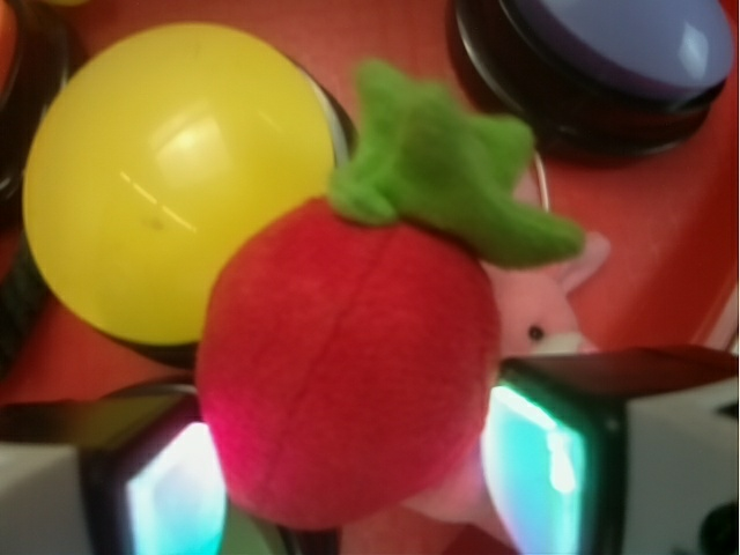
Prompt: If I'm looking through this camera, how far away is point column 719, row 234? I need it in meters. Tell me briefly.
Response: In this image, the depth of point column 719, row 234 is roughly 0.105 m.

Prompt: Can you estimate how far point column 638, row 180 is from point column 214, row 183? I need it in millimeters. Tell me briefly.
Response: Straight-line distance, point column 214, row 183 to point column 638, row 180: 120 mm.

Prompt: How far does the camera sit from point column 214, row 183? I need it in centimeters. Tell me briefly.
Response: The z-distance from the camera to point column 214, row 183 is 7.3 cm.

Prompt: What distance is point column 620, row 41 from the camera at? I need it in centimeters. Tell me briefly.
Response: In camera coordinates, point column 620, row 41 has a depth of 7.9 cm.

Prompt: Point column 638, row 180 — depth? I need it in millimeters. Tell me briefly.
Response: The distance from the camera to point column 638, row 180 is 110 mm.

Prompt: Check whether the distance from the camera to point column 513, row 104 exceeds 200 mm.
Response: No.

